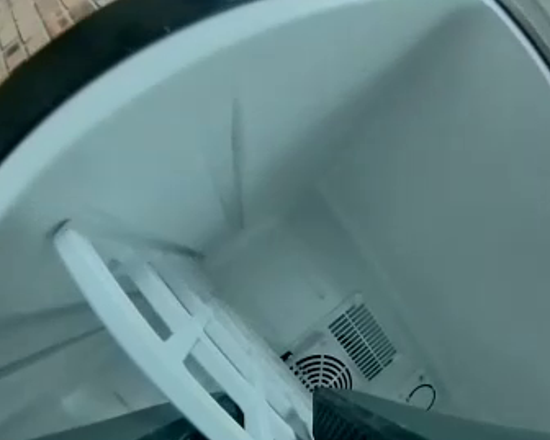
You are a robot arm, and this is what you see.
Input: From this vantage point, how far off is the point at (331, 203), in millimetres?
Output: The point at (331, 203) is at a depth of 255mm.
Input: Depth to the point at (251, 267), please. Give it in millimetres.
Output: The picture puts the point at (251, 267) at a depth of 233mm.
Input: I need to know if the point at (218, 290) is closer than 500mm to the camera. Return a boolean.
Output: true
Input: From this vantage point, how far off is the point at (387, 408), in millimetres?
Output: The point at (387, 408) appears at a camera distance of 57mm.
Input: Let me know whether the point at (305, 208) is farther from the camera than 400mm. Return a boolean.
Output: false
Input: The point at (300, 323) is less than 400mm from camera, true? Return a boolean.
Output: true
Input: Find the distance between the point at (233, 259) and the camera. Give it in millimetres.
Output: In this image, the depth of the point at (233, 259) is roughly 231mm.
